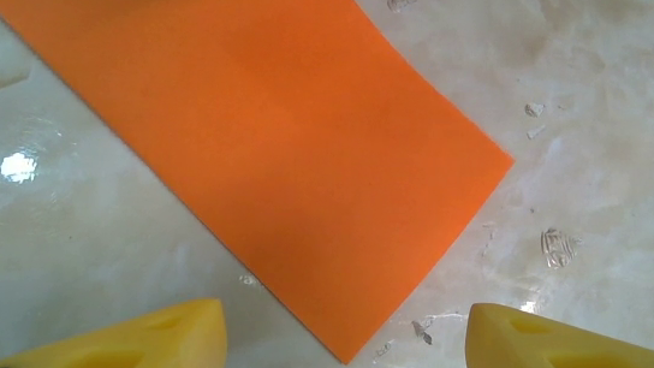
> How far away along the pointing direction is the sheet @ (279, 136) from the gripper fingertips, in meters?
0.080 m
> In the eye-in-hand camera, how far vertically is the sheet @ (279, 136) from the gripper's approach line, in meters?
0.005 m up
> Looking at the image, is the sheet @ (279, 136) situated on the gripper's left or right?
left
